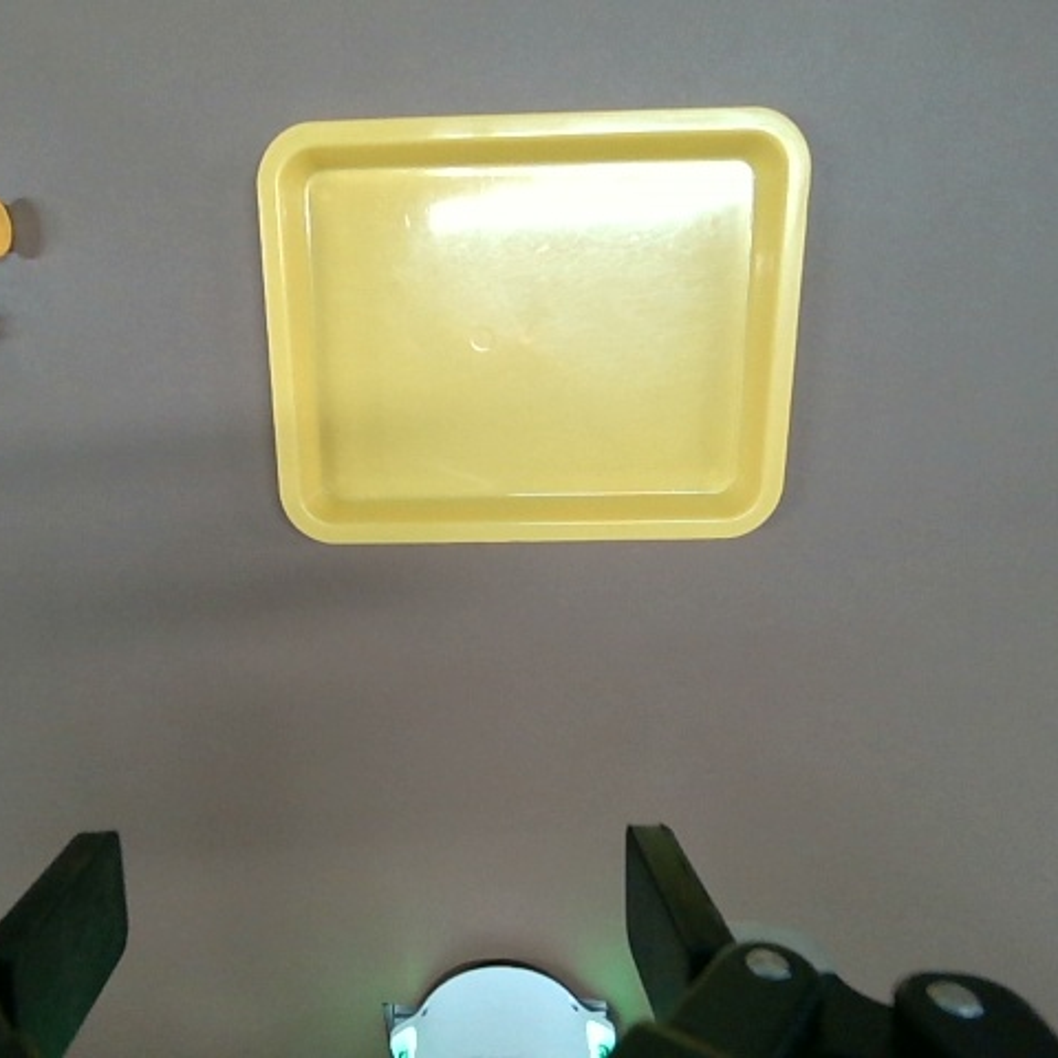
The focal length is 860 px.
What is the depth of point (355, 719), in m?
0.644
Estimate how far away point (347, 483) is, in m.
0.597
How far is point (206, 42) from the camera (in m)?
0.524
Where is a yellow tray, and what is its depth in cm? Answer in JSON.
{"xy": [536, 516], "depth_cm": 57.5}
